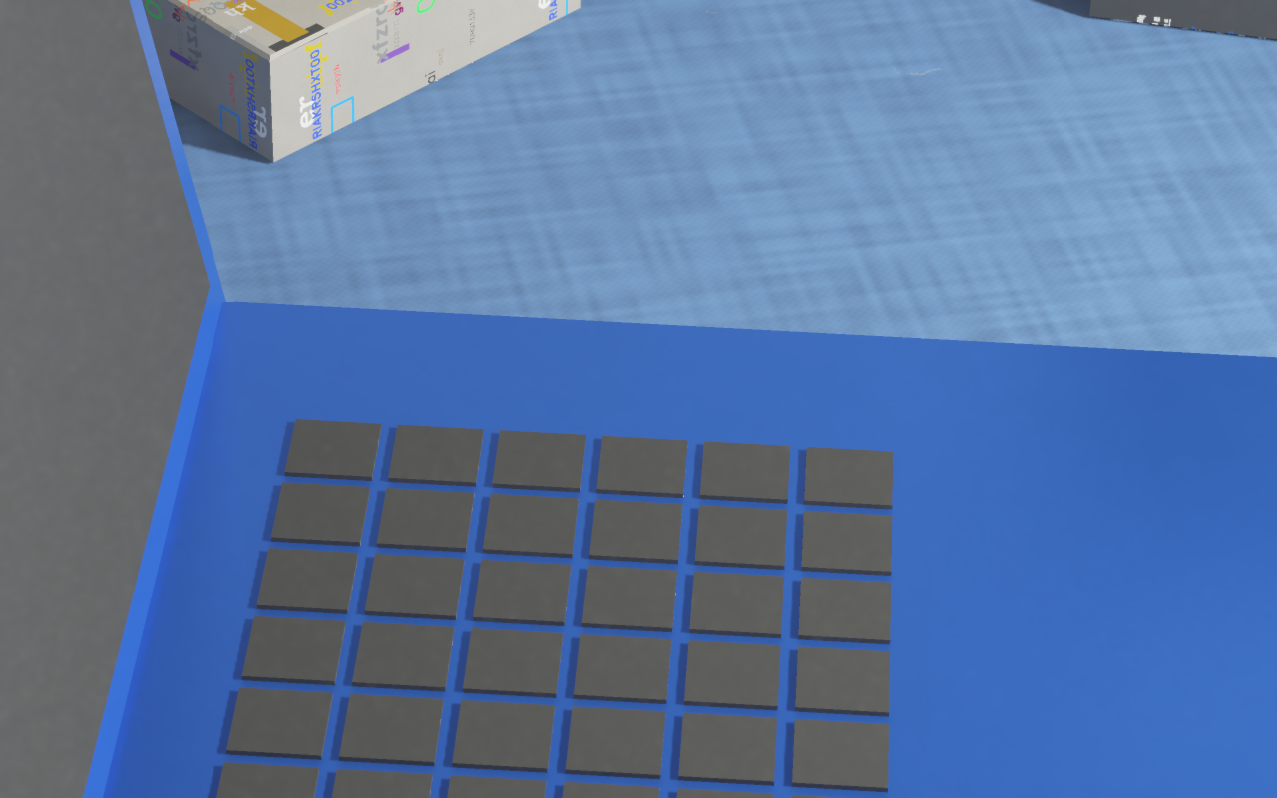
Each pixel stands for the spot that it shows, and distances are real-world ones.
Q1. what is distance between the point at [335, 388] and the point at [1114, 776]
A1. 172 mm

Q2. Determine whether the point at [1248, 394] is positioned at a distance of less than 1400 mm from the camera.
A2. yep

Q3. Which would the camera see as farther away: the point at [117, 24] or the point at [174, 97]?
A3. the point at [174, 97]

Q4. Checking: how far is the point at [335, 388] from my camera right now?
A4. 765 mm

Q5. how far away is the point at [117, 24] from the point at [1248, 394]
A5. 223 mm

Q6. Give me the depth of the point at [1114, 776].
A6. 684 mm

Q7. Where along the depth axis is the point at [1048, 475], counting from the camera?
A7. 749 mm

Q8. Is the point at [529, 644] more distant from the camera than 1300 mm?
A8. nope

